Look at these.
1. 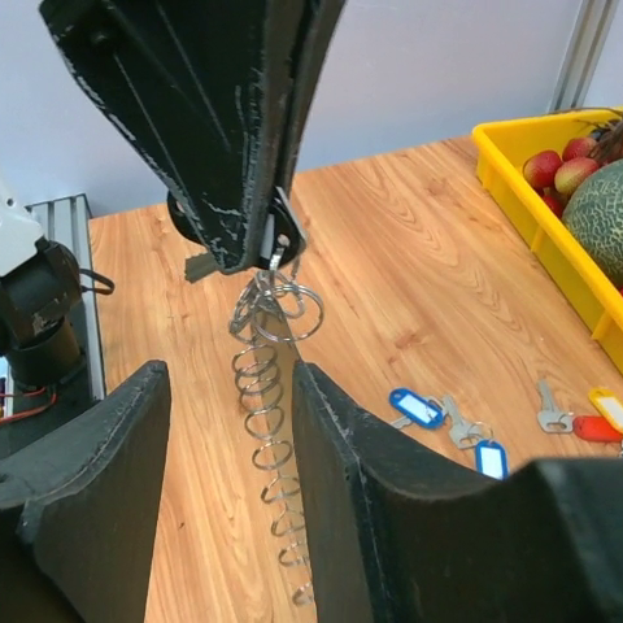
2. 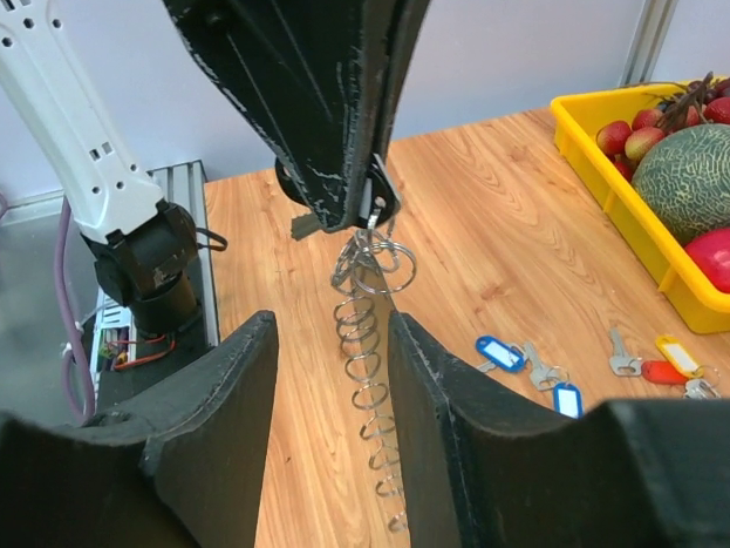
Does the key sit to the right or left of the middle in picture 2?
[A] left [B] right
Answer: B
